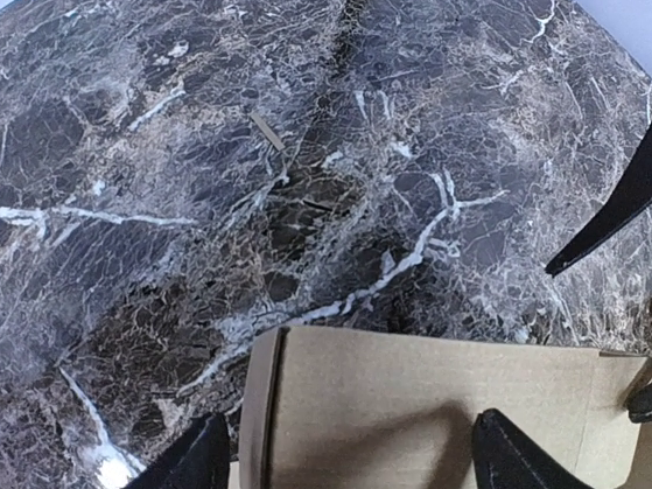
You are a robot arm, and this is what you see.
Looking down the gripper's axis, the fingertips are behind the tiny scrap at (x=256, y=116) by 17.4 cm.
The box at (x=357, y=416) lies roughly 1.0 cm from the fingertips.
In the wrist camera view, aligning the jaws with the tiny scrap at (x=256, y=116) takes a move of 5.7 cm left and 5.1 cm up.
